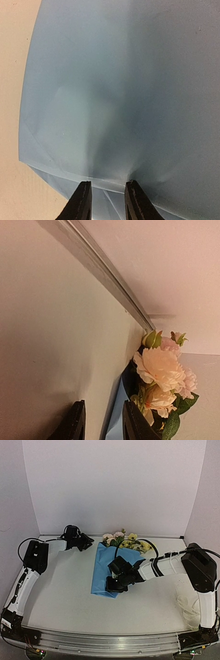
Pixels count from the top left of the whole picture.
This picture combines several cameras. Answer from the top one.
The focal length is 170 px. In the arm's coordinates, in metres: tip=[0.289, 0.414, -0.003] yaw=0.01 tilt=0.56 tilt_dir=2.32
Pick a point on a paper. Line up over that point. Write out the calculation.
Paper: pixel (149, 85)
Spot straight below the gripper: (111, 187)
Offset right in the picture ≈ 0.021 m
Offset up in the picture ≈ 0.062 m
Picture right, in the arm's axes = (cos(yaw), sin(yaw)) = (cos(0.01), sin(0.01)) = (1.000, 0.010)
Picture up, in the arm's axes = (-sin(yaw), cos(yaw)) = (-0.010, 1.000)
Move = offset right × picture right + offset up × picture up = 0.021 × (1.000, 0.010) + 0.062 × (-0.010, 1.000) = (0.020, 0.062) m
Target = tip + move = (0.289, 0.414) + (0.020, 0.062) = (0.309, 0.476) m
Distance to move = √(0.020² + 0.062²) = 0.065 m
Already lined up (within 0.02 m)? 0.065 ≥ 0.02, so no
